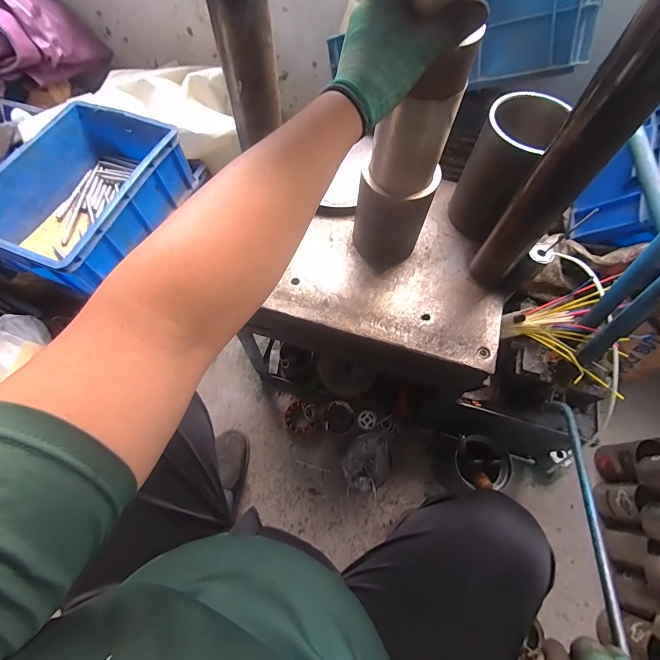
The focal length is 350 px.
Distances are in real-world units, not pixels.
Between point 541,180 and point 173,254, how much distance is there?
43.3 centimetres

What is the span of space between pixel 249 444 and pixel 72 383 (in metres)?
0.751

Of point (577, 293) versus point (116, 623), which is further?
point (577, 293)

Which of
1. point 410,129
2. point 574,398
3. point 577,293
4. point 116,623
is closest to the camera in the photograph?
point 116,623

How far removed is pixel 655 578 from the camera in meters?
0.677

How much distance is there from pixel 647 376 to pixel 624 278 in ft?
3.372

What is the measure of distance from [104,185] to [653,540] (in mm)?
1442

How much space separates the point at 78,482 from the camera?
184 mm

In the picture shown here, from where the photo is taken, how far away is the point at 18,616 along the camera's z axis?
16.7 cm

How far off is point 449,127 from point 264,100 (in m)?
0.232

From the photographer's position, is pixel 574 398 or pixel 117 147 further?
pixel 117 147

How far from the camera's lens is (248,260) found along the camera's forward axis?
247 mm

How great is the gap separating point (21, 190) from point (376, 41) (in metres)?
0.849

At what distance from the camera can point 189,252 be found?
22.6 cm

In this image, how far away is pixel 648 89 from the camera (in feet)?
1.032

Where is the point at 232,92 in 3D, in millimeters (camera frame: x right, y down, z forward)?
(-121, -295, 431)

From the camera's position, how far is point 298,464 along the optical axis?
87.7 centimetres

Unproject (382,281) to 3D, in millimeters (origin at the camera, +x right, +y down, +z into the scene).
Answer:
(90, -82, 592)

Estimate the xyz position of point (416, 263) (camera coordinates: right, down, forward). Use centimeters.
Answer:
(15.3, -11.7, 60.9)

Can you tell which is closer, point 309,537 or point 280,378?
point 309,537

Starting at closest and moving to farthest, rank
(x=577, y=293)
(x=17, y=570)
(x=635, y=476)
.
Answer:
(x=17, y=570), (x=577, y=293), (x=635, y=476)

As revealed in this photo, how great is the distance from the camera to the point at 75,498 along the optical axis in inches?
7.17

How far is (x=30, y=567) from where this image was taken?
0.167 meters
